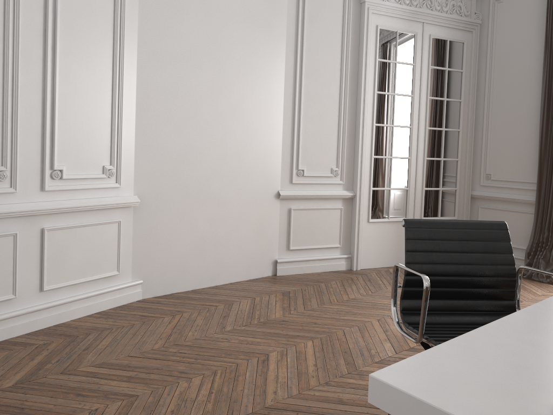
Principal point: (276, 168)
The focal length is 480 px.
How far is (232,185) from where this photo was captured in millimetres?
4226

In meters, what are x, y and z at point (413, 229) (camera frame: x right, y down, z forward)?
(0.60, 0.26, 2.07)

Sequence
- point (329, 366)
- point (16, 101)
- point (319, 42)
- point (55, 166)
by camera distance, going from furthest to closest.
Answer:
point (319, 42) > point (55, 166) > point (16, 101) > point (329, 366)

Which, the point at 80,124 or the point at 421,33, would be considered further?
the point at 421,33

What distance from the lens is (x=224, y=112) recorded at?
4.13 metres

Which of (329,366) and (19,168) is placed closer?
(329,366)

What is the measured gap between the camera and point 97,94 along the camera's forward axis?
3338mm

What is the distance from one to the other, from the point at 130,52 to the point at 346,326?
252 centimetres

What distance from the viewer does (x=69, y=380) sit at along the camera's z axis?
7.92 ft

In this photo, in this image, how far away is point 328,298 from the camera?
3.93m

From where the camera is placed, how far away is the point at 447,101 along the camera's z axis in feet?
17.5

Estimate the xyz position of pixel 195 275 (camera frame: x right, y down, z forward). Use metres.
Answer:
(-0.69, 0.90, 4.03)

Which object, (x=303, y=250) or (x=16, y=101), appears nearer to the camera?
(x=16, y=101)

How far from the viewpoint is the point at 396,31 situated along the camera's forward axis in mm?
4994

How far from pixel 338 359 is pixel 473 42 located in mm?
4116

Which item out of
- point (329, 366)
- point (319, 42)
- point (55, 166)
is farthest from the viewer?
point (319, 42)

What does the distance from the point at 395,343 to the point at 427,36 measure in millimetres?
3434

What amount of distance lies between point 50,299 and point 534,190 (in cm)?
469

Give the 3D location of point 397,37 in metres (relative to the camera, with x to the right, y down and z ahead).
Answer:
(1.27, -1.37, 4.99)

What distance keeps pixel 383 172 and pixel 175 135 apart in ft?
7.52

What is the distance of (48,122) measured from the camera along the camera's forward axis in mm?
3037

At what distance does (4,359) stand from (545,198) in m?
4.86

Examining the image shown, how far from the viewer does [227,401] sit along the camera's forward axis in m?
2.27
